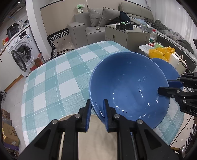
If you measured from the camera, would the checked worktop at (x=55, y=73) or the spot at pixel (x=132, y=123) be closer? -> the spot at pixel (x=132, y=123)
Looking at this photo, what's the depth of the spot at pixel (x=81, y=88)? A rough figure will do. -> 27 centimeters
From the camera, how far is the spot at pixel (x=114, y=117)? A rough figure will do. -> 8 centimeters
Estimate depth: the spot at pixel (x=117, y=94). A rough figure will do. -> 18 centimeters
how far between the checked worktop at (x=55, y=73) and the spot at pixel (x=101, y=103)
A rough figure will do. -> 30 centimeters
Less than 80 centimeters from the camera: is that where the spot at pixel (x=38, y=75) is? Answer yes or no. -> yes
